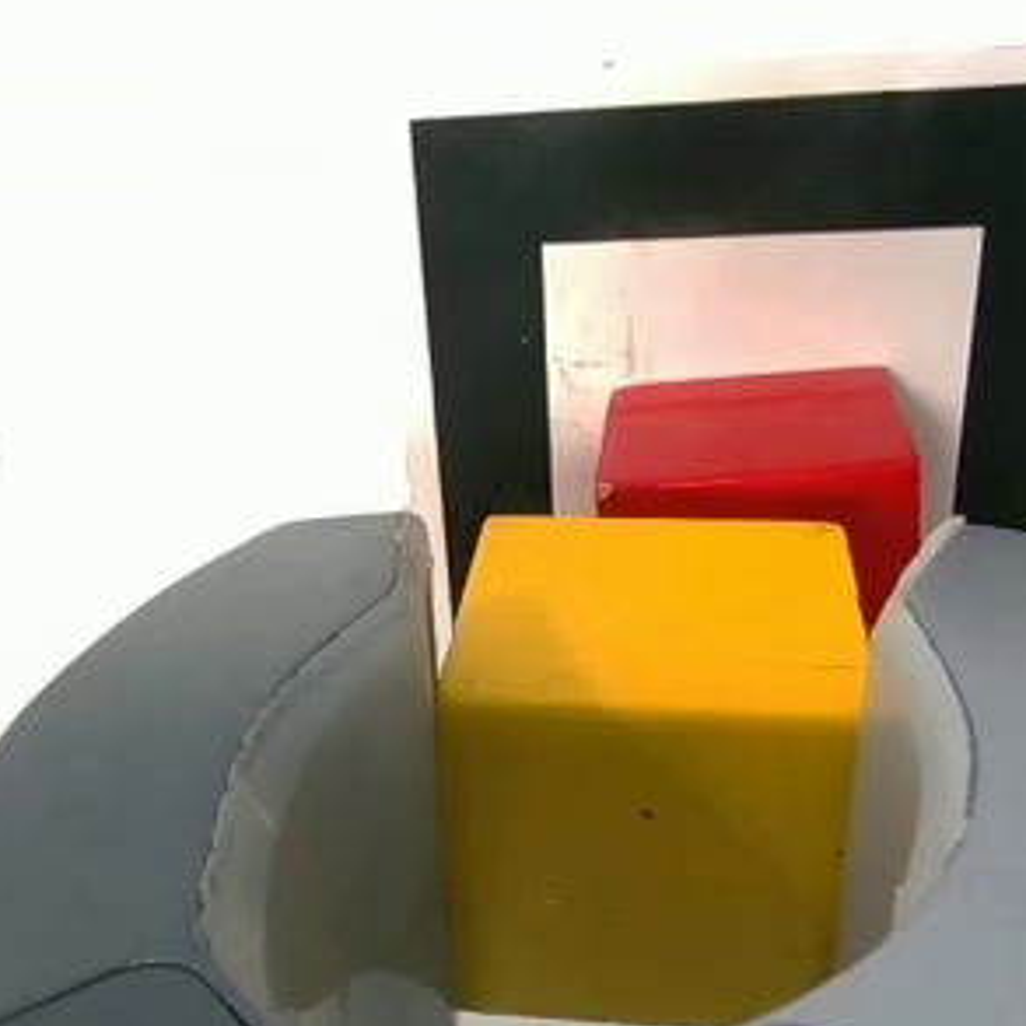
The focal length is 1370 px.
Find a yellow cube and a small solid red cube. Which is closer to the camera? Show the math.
Yellow cube: at (649, 677), depth ~ 12.4 cm
Small solid red cube: at (796, 442), depth ~ 17.9 cm
Compare the depths: 12.4 < 17.9
Answer: yellow cube
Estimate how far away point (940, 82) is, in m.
0.18
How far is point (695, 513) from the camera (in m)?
0.17
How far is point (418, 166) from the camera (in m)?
0.20
